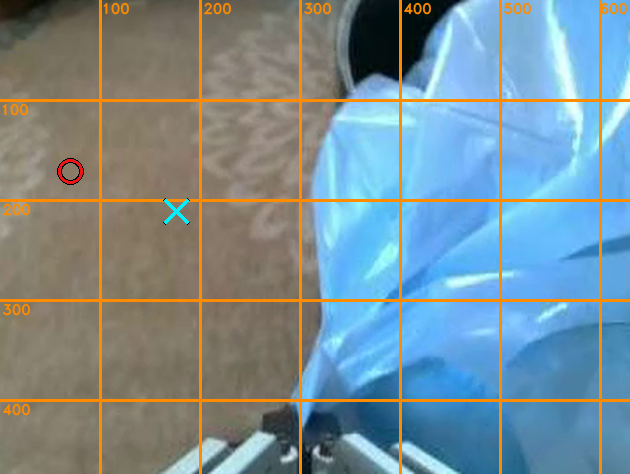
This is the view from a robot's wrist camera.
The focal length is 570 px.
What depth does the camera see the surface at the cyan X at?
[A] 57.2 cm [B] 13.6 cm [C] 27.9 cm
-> A
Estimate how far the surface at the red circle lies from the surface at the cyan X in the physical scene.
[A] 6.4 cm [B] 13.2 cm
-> B
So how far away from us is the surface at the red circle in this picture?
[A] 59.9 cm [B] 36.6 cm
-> A
